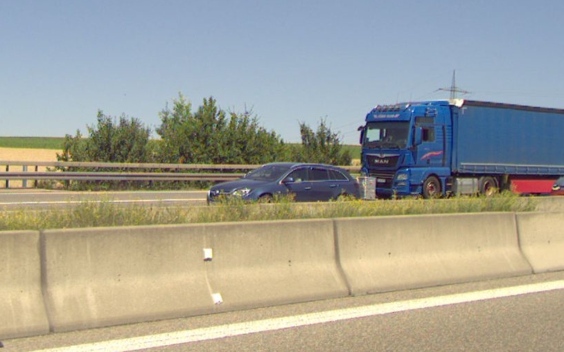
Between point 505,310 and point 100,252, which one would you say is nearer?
point 100,252

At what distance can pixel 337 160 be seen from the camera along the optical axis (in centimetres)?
3744

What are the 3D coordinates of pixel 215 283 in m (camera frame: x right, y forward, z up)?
(-0.65, 6.60, -0.99)

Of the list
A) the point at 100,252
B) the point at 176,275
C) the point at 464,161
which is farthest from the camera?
the point at 464,161

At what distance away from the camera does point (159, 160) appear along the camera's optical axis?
29.8 metres

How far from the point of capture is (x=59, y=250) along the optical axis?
5651 mm

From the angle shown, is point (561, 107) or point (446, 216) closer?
point (446, 216)

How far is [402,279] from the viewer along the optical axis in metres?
8.44

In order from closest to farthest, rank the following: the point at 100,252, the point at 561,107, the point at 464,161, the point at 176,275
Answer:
the point at 100,252, the point at 176,275, the point at 464,161, the point at 561,107

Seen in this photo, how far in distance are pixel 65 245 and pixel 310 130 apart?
35266 millimetres

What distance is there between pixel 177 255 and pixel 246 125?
3042 cm

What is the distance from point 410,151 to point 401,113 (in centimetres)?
150

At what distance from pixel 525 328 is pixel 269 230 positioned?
2432 mm

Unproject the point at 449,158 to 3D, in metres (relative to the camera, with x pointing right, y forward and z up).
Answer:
(6.52, 29.63, 0.70)

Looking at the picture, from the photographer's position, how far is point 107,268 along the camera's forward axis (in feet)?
19.6

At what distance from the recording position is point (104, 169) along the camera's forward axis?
2747 centimetres

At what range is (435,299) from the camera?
756 cm

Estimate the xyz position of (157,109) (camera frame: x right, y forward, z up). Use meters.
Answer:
(-6.66, 36.15, 3.43)

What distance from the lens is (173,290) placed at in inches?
248

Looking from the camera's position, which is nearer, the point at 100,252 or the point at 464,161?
the point at 100,252

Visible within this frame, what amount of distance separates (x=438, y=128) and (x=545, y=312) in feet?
73.0

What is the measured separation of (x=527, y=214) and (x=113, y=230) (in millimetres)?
6691

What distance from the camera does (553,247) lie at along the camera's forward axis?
10832 mm
